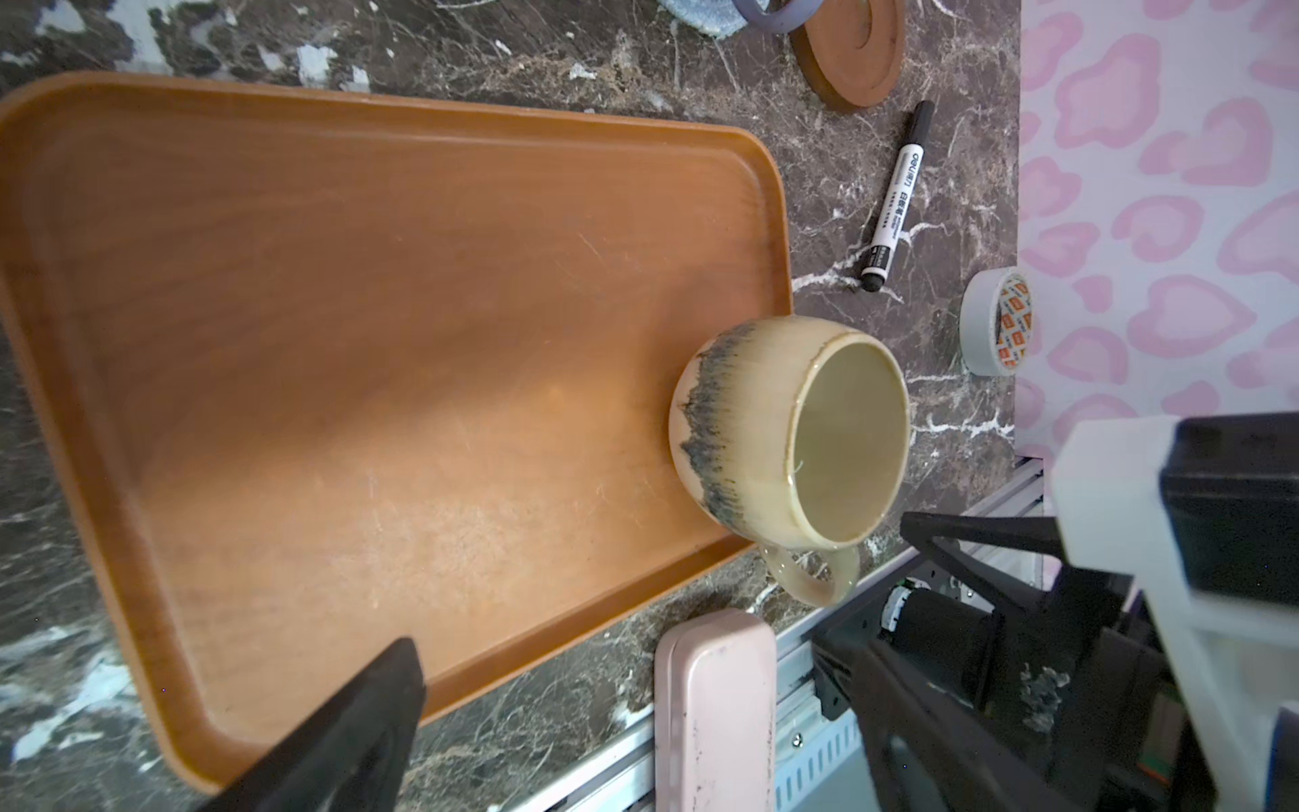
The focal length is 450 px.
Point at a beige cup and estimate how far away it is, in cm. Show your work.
Position in the image: (787, 421)
Edge pixels: (742, 536), (839, 324)
Apparent size = √((839 - 742)² + (536 - 324)²) = 233 px
True size ≈ 9.2 cm
Depth = focal length · true size / apparent size = 450 · 9.2 / 233 = 17.8 cm
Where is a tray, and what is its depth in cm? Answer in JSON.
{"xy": [358, 317], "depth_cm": 17.0}
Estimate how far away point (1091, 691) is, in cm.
14.2
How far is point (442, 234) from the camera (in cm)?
18.3
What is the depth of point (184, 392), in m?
0.147
